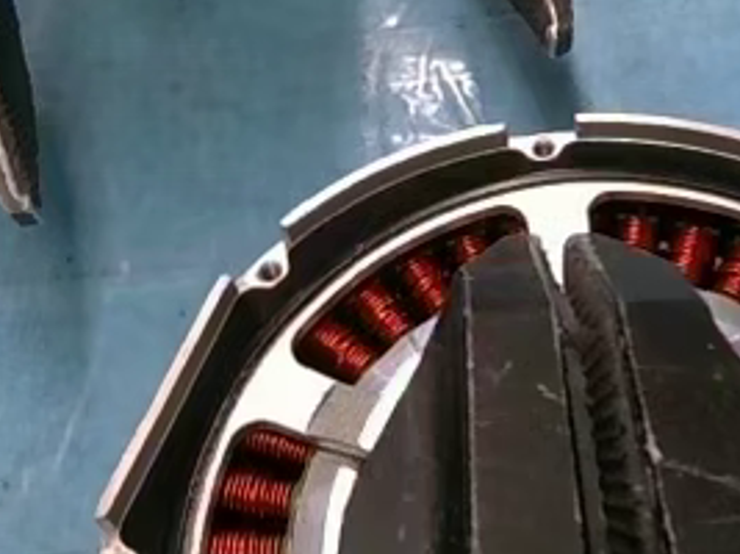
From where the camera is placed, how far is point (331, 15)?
195 millimetres

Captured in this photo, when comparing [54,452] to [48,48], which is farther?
[48,48]

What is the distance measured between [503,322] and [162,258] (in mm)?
98

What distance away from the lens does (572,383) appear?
0.248ft

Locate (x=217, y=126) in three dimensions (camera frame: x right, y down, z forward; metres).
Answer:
(-0.025, -0.025, 0.183)

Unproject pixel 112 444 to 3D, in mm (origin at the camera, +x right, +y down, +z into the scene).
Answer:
(-35, 22, 153)

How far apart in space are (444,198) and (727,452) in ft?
0.203

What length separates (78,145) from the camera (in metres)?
0.185

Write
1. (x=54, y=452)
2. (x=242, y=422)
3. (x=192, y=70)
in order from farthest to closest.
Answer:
(x=192, y=70) → (x=54, y=452) → (x=242, y=422)

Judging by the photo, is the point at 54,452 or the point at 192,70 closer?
the point at 54,452

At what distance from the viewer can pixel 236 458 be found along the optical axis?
116 millimetres

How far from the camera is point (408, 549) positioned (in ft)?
0.211

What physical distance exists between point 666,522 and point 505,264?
1.46 inches

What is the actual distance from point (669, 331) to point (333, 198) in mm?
51

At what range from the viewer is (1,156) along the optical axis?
0.498 ft

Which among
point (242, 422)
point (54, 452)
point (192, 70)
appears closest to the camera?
point (242, 422)

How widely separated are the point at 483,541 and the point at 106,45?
0.157 meters

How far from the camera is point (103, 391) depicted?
158 millimetres

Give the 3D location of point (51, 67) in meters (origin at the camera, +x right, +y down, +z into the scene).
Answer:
(-0.057, -0.038, 0.197)

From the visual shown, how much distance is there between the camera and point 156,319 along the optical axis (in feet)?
0.535

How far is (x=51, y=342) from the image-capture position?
0.164 meters

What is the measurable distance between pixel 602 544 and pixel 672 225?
0.063m
